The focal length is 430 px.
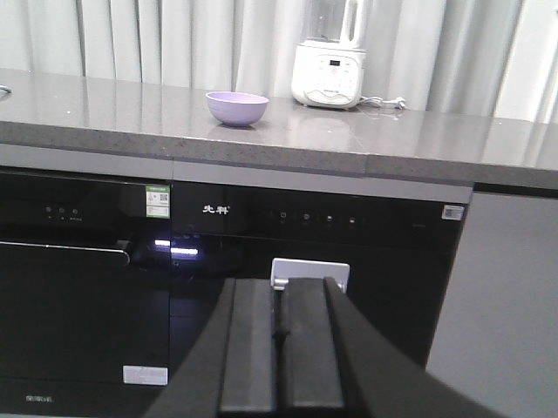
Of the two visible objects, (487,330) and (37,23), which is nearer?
(487,330)

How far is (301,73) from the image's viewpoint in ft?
4.09

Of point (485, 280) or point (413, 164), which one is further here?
point (485, 280)

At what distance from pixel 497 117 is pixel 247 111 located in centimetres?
97.3

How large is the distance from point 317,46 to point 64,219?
786 mm

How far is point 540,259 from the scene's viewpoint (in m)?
0.92

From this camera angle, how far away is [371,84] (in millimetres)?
1403

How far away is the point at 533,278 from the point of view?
0.94 meters

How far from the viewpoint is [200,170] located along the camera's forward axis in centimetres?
84.0

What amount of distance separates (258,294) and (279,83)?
1361 mm

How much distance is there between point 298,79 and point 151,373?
86.6 cm

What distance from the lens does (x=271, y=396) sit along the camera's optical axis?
0.08 meters

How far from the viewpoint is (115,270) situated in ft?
2.96

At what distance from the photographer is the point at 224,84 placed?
4.617 ft

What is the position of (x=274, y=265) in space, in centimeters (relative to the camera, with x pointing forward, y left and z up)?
(91.8, 0.9, -14.8)

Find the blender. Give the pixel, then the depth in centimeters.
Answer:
[329, 64], 120.7 centimeters

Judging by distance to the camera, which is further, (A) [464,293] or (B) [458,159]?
(A) [464,293]

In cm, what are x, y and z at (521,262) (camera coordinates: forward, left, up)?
(92.2, -51.4, -14.1)
